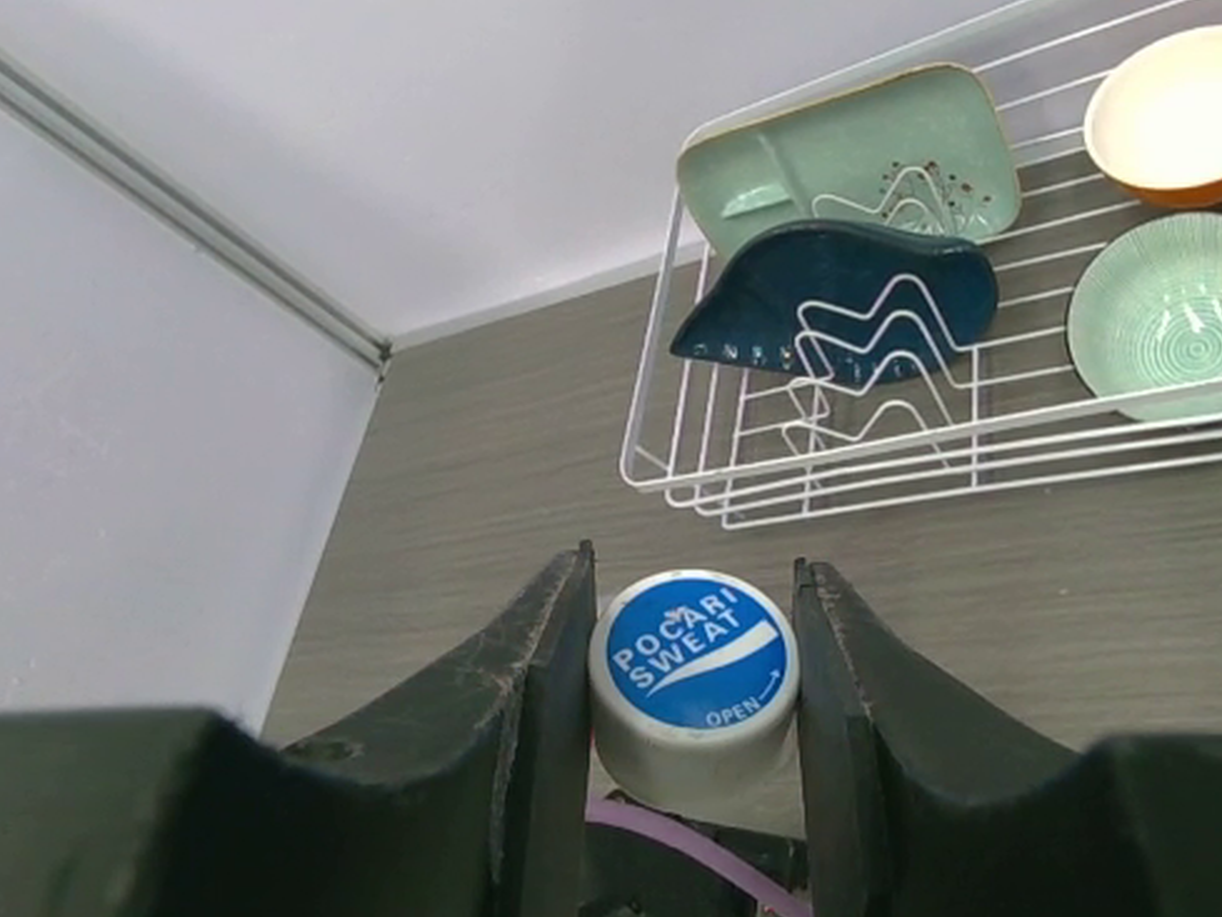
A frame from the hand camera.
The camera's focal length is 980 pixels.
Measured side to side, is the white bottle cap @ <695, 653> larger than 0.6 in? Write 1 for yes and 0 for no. 1
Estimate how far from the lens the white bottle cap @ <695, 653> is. Estimated at 13.0 cm.
